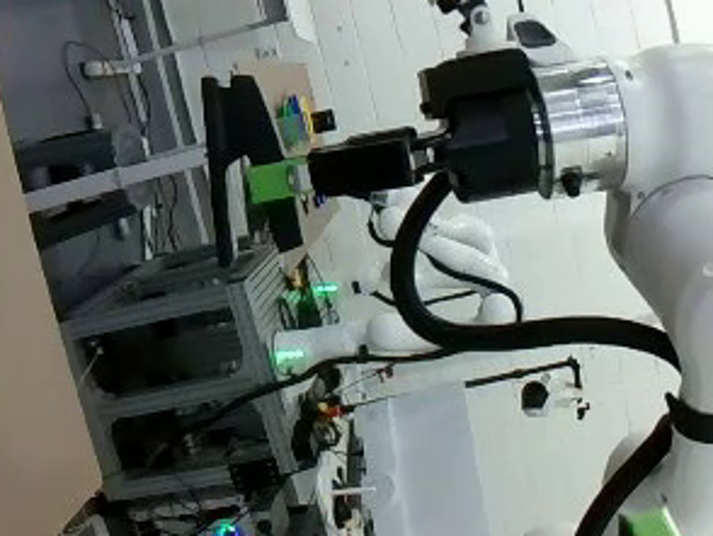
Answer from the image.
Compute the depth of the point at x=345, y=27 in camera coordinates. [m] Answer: Around 4.173 m
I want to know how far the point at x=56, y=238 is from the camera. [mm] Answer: Around 2520 mm
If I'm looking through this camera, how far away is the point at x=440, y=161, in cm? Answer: Around 51.7 cm
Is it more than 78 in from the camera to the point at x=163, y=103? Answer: Yes
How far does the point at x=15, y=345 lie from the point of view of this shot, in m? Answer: Around 0.902 m
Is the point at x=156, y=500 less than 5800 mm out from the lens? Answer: Yes
